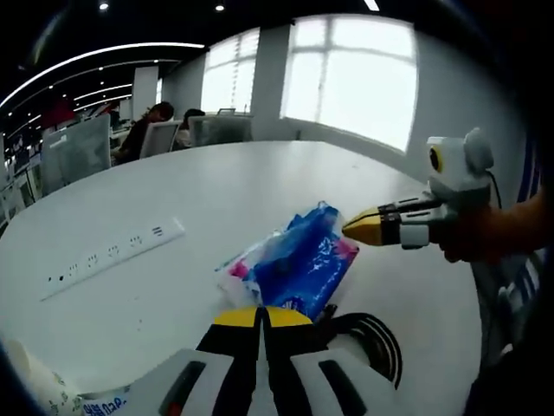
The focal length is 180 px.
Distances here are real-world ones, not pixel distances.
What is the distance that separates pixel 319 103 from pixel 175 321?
99.43 inches

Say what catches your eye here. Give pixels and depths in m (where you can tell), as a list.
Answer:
- white power strip [112, 256]
- coiled black cable [376, 342]
- blue plastic tissue pack [299, 264]: 0.145 m

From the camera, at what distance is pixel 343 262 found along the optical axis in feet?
0.499

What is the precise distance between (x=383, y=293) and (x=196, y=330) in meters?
0.235

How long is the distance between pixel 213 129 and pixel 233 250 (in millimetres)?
1240

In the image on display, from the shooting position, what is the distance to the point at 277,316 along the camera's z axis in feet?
0.304

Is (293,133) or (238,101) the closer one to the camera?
(293,133)

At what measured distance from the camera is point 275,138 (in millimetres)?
2633

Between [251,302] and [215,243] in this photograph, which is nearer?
[251,302]

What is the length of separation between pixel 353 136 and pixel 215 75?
3.342 meters

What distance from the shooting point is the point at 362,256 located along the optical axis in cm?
26.5

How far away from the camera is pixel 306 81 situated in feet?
6.422

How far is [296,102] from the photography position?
2213 mm

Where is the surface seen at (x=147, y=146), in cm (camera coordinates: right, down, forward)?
(-89.8, -53.0, 105.2)

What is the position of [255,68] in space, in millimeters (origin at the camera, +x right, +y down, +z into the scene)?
(-248, -2574, 2345)

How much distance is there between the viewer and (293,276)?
0.139 meters

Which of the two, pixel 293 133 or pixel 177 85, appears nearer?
pixel 293 133

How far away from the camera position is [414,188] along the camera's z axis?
70.4cm
